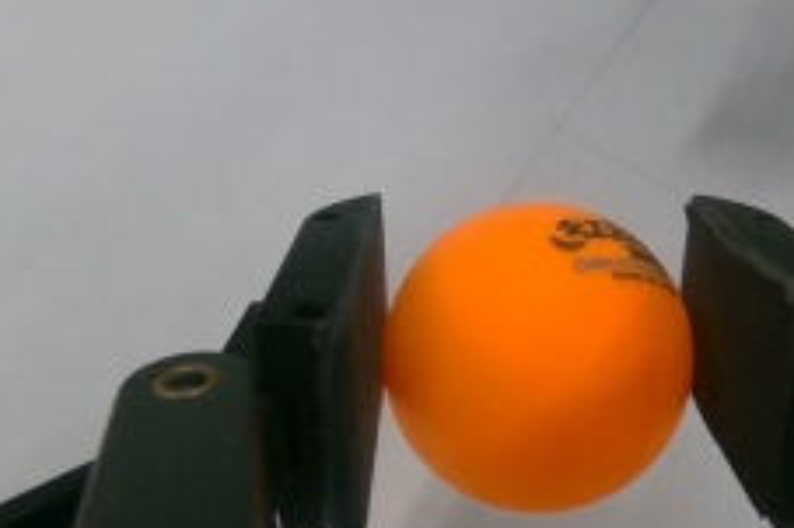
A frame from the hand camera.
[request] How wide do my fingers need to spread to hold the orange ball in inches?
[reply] 1.4 inches
